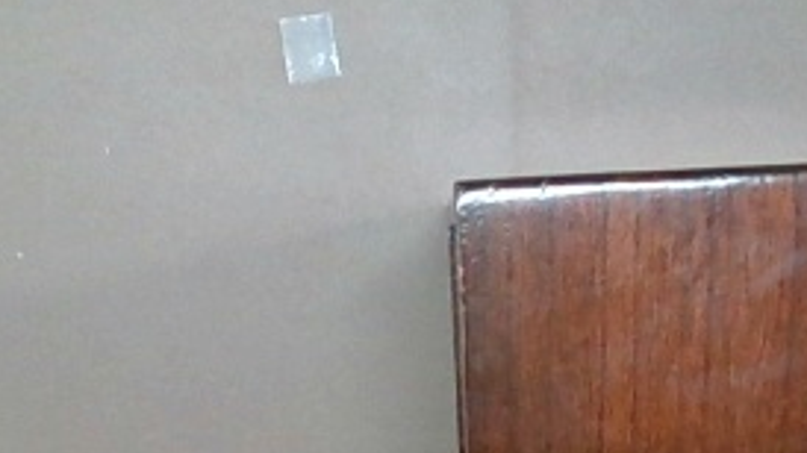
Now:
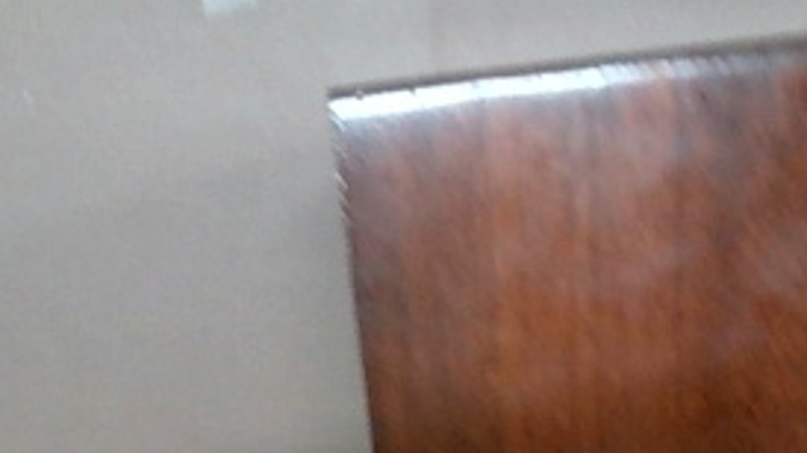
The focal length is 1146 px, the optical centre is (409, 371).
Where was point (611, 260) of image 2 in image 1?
[722, 365]
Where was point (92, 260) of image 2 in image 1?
[159, 316]
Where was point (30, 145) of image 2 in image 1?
[107, 198]
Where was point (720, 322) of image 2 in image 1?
out of view
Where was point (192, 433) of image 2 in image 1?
out of view
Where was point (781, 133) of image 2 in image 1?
out of view
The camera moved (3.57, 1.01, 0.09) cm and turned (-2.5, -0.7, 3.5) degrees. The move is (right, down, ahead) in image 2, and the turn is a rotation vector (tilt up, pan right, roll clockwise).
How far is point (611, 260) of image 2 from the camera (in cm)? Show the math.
Same point in image 1: (722, 365)
Lens distortion: small
Corrected for the turn = (722, 365) rotated by (2.5, 0.7, -3.5) degrees = (735, 295)
Shift in x = 735 - 611 = 124 px
Pixels from centre = 735 - 409 = 326 px
Depth = (focal length * move right - pixels from centre * move ahead) / shift = (1146 * 3.57 - 326 * 0.09) / 124 = (4091.22 - 29.34) / 124 = 4061.88 / 124 = 32.8 cm
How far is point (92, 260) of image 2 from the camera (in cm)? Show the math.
Same point in image 1: (159, 316)
Lens distortion: small
Corrected for the turn = (159, 316) rotated by (2.5, 0.7, -3.5) degrees = (169, 281)
Shift in x = 169 - 92 = 77 px
Pixels from centre = 169 - 409 = -240 px
Depth = (focal length * move right - pixels from centre * move ahead) / shift = (1146 * 3.57 - (-240) * 0.09) / 77 = (4091.22 - (-21.6)) / 77 = 4112.82 / 77 = 53.4 cm
